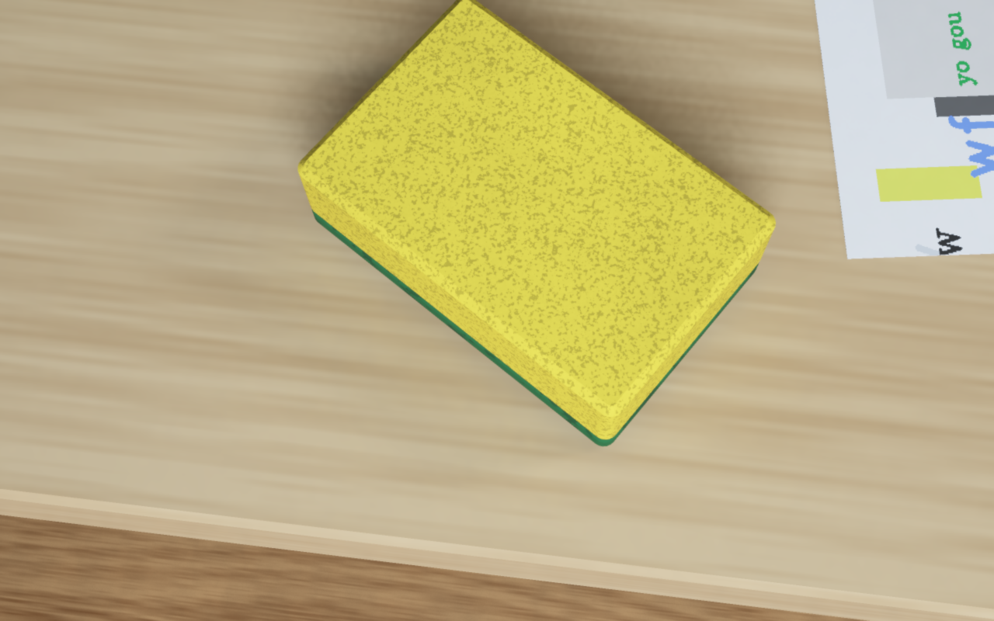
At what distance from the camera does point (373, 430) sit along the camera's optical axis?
333 millimetres

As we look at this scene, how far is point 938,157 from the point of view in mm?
355

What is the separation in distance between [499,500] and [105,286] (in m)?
0.11

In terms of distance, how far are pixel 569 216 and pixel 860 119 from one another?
0.09 m

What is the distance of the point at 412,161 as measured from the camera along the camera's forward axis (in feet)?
1.06

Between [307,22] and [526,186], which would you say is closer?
[526,186]

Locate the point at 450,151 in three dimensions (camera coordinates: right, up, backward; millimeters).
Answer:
(-11, 38, -324)

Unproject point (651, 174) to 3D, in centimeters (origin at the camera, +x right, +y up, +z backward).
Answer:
(3.6, 3.2, -32.2)

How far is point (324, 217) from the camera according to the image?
1.120ft

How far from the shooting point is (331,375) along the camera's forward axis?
1.110ft

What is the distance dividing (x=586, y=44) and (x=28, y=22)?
15.2 centimetres

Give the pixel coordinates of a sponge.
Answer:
[535, 217]

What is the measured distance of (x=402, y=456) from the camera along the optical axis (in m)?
0.33

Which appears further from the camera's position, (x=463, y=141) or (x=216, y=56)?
(x=216, y=56)

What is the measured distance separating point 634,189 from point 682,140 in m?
0.04

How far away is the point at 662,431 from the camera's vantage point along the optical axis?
332mm

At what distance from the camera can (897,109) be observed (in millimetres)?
360

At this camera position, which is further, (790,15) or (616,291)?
(790,15)
